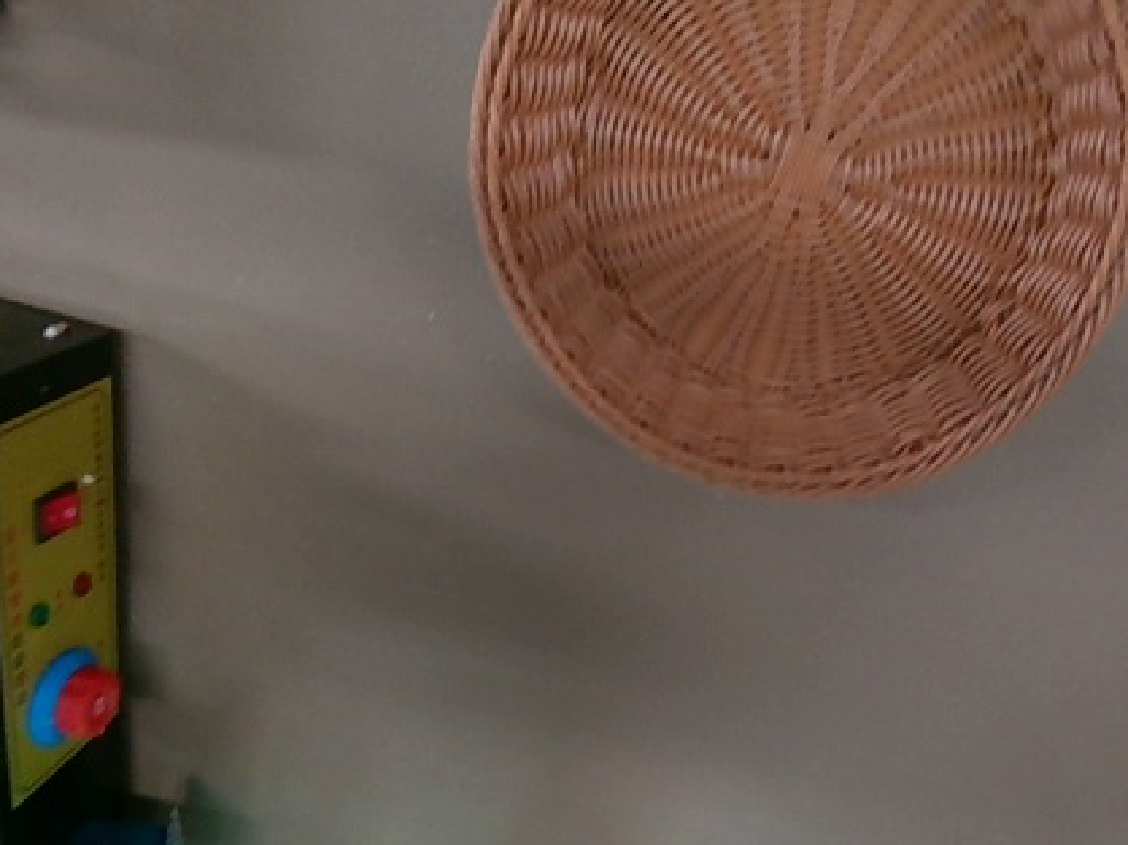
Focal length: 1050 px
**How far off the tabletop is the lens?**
The camera is 52.4 centimeters above the tabletop.

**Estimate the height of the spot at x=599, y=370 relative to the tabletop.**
The spot at x=599, y=370 is 4.1 centimeters above the tabletop.

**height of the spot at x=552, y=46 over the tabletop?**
The spot at x=552, y=46 is 3.2 centimeters above the tabletop.

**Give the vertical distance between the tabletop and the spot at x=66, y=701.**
Measured up from the tabletop, the spot at x=66, y=701 is at 7.6 centimeters.

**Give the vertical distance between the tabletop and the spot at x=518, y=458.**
The spot at x=518, y=458 is 0.0 centimeters above the tabletop.

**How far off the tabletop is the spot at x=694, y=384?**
Measured up from the tabletop, the spot at x=694, y=384 is at 2.1 centimeters.

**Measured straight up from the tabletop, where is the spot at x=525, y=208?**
The spot at x=525, y=208 is 3.8 centimeters above the tabletop.

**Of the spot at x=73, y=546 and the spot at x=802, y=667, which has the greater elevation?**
Of the spot at x=73, y=546 and the spot at x=802, y=667, the spot at x=73, y=546 is higher.

